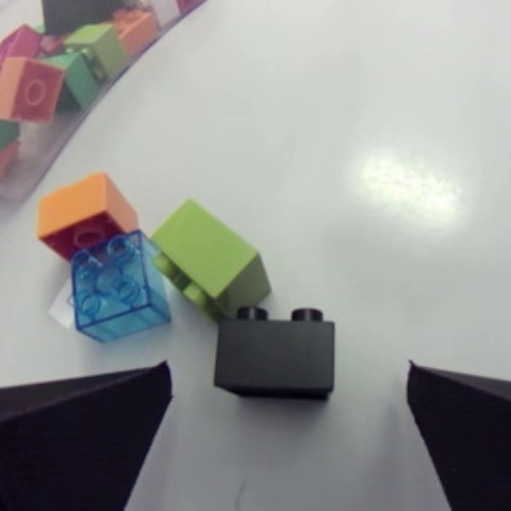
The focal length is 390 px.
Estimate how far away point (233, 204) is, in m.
0.15
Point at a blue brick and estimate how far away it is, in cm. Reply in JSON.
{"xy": [119, 287], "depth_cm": 12.4}
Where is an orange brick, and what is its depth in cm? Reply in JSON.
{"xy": [87, 209], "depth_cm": 12.3}
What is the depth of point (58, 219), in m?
0.12
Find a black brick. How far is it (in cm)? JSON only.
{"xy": [274, 353], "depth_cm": 9.9}
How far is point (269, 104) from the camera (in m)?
0.18
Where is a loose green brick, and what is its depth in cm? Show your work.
Location: (211, 253)
Opposite edges: (182, 291), (238, 234)
Span in the image = √((238 − 182)² + (291 − 234)²) = 80 px
Physical span ≈ 2.5 cm
Depth = focal length × physical span ÷ span in the image = 390 × 2.5 ÷ 80 = 12.2 cm
